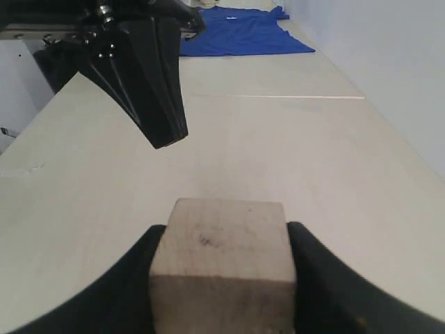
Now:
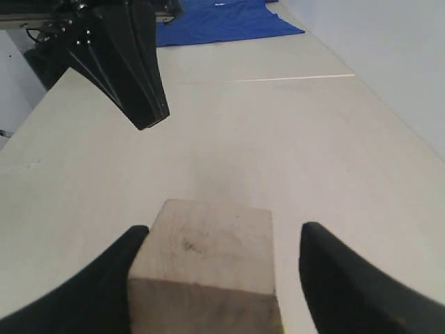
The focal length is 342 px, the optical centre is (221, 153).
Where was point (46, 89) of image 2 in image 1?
[54, 91]
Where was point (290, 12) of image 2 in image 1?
[301, 30]
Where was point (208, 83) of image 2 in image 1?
[217, 96]
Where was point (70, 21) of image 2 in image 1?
[94, 34]
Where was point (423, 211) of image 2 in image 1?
[433, 244]
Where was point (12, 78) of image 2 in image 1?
[20, 77]
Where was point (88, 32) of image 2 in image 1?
[112, 46]
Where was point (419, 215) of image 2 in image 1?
[429, 248]
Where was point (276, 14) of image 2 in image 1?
[287, 32]
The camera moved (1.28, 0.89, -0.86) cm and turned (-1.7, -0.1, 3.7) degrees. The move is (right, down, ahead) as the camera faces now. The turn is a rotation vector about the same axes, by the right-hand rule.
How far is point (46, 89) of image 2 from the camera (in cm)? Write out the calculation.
Same point in image 1: (54, 91)
Lens distortion: small
Corrected for the turn = (54, 91) rotated by (1.7, 0.1, -3.7) degrees = (50, 91)
Shift in x = 50 - 46 = 4 px, too small to triangulate
Depth ≈ 121.9 cm
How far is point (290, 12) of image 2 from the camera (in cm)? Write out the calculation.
Same point in image 1: (301, 30)
Lens distortion: small
Corrected for the turn = (301, 30) rotated by (1.7, 0.1, -3.7) degrees = (294, 13)
Shift in x = 294 - 290 = 4 px, too small to triangulate
Depth ≈ 121.9 cm
